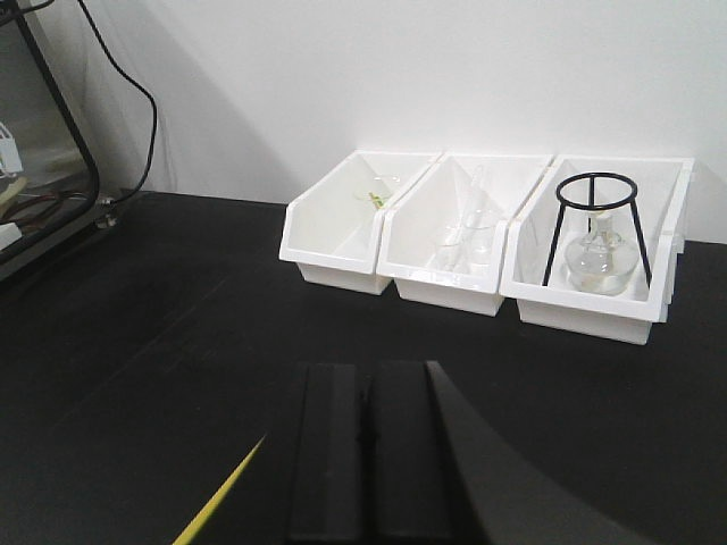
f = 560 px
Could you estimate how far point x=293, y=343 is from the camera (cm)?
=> 70.2 centimeters
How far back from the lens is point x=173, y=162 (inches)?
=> 45.9 inches
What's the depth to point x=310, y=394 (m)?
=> 0.101 meters
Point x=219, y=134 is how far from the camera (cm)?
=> 104.6 centimeters
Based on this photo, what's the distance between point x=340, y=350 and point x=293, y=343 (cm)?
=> 6.7 centimeters
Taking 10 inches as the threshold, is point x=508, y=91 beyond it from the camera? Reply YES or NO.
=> YES
